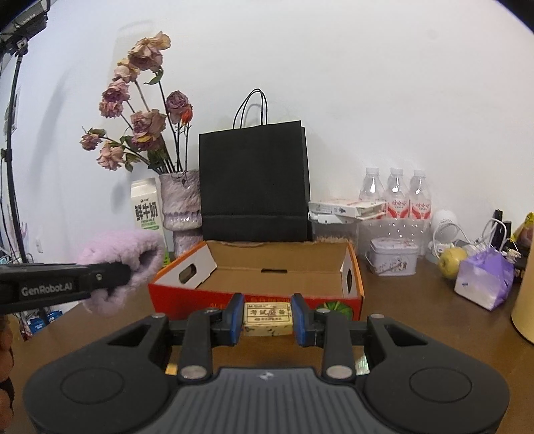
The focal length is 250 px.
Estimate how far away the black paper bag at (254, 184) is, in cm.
55.0
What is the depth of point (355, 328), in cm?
8.9
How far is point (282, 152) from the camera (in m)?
0.484
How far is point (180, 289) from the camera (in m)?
0.341
